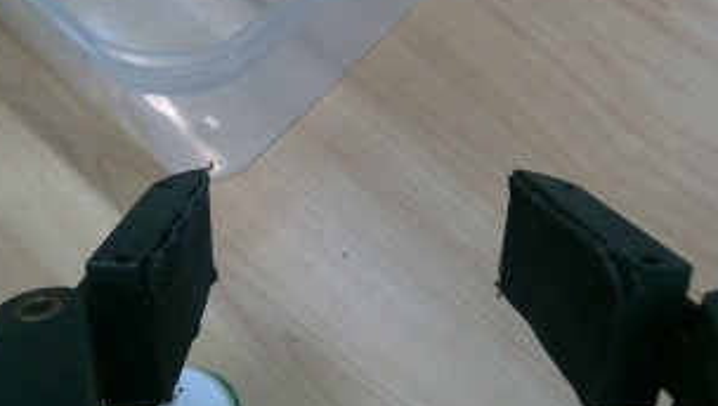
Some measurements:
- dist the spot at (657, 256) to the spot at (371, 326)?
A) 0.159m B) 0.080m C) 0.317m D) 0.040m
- A)
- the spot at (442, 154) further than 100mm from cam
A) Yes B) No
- A)
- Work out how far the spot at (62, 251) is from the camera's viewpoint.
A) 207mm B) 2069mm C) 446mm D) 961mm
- A)
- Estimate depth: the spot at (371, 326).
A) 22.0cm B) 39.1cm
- A)
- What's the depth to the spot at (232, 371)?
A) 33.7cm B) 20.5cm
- B)
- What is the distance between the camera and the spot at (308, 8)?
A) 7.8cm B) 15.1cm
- B)
